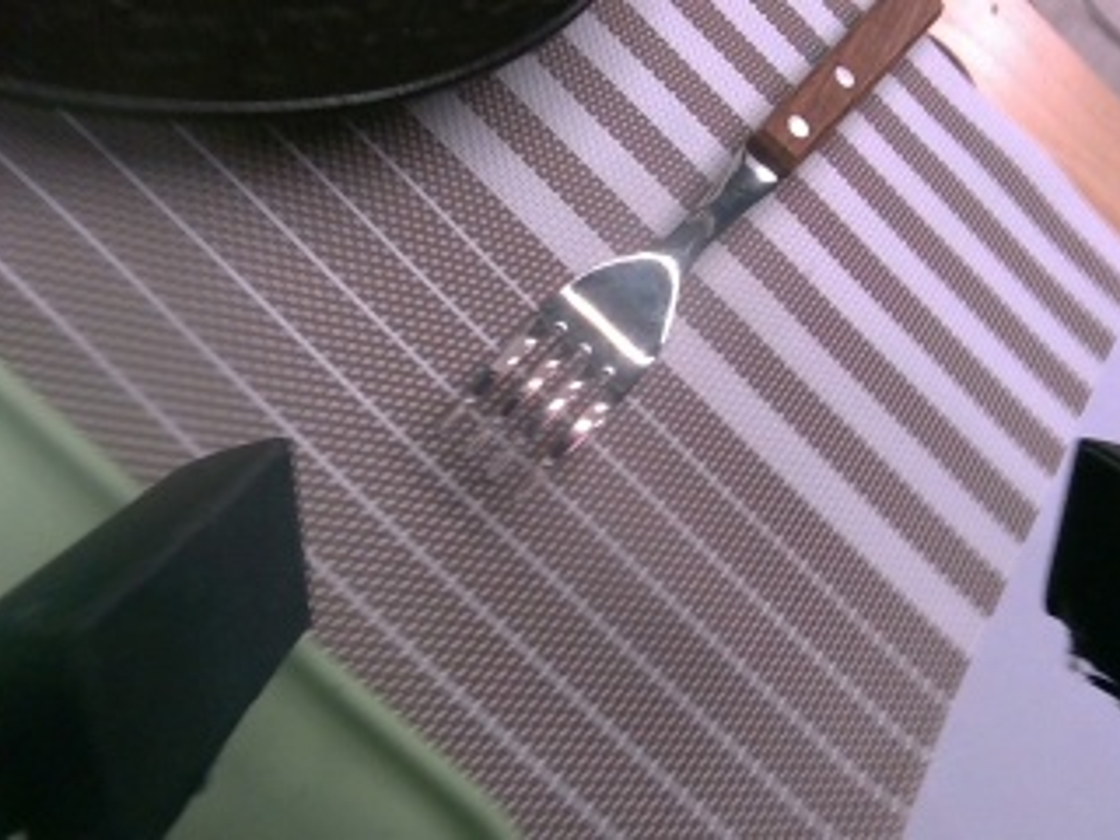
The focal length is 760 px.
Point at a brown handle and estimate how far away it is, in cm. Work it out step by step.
Pixel: (845, 92)
Endpoints: (823, 57), (867, 97)
Size in pixels = √((867 - 823)² + (97 - 57)²) = 59 px
True size ≈ 1.6 cm
Depth = focal length · true size / size in pixels = 760 · 1.6 / 59 = 20.6 cm
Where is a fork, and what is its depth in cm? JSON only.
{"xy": [575, 358], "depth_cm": 15.2}
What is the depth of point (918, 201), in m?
0.204
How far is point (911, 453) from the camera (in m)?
0.177
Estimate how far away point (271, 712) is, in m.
0.113
